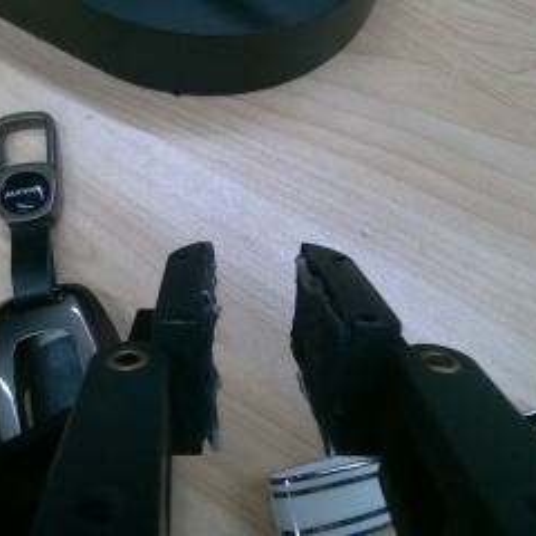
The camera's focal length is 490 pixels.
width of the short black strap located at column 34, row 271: 12 mm
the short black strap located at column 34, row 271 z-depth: 142 mm
